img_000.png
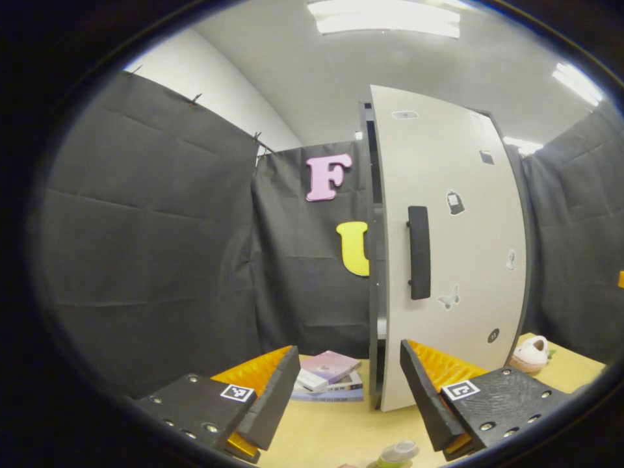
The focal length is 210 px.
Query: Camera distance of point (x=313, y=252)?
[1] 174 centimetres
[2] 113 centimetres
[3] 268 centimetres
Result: 2
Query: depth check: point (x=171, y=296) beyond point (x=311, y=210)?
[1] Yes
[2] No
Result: 2
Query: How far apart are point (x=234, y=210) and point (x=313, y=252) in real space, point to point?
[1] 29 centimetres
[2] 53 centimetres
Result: 2
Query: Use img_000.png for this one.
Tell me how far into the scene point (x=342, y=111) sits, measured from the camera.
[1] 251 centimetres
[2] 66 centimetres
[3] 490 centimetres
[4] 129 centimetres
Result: 1
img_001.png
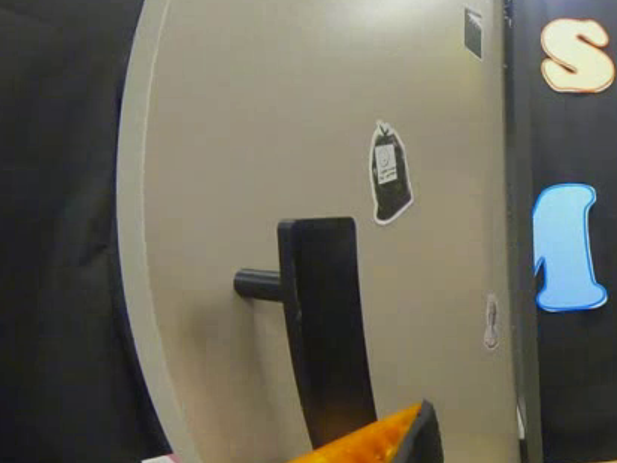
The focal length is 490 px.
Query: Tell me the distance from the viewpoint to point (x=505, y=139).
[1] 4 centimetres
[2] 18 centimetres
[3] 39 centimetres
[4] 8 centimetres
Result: 3
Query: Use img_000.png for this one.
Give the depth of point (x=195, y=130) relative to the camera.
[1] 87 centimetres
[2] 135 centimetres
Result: 1
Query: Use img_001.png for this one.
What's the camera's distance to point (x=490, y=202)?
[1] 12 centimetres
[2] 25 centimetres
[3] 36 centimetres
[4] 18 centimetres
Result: 3
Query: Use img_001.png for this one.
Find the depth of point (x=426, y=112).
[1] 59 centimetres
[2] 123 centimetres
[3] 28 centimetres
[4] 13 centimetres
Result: 3
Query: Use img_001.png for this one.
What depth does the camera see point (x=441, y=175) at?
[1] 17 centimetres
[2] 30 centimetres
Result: 2
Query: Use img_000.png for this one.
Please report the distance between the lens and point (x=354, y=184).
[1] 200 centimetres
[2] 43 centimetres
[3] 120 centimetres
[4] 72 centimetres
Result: 3
